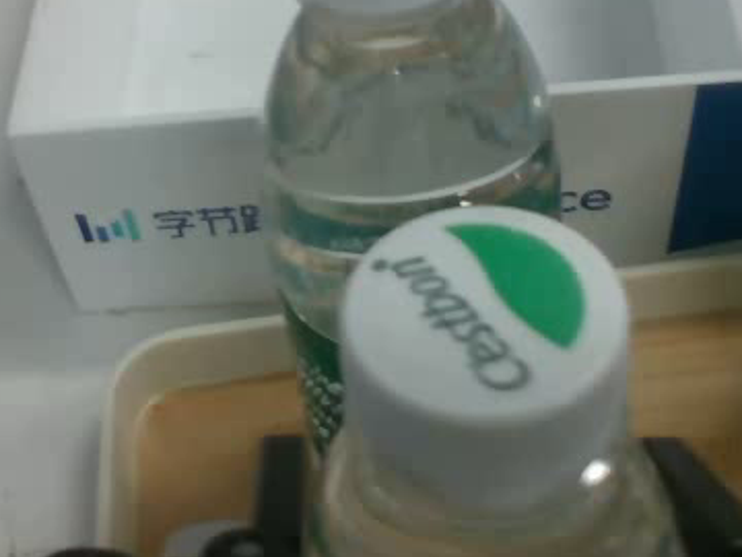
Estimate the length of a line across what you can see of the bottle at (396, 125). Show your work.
Physical size ~ 5.2 cm
Opposite edges: (268, 147), (547, 101)
Size in the image = sqrt((547 - 268)**2 + (147 - 101)**2) = 283 px
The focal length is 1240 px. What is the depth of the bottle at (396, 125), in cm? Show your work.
Distance = focal length * physical size / size in the image = 1240 * 5.2 / 283 = 22.8 cm
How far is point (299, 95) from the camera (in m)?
0.223
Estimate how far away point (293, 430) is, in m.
0.351
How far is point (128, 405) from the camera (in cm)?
35.4
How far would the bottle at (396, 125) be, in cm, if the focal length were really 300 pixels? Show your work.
Distance = focal length * physical size / size in the image = 300 * 5.2 / 283 = 5.5 cm
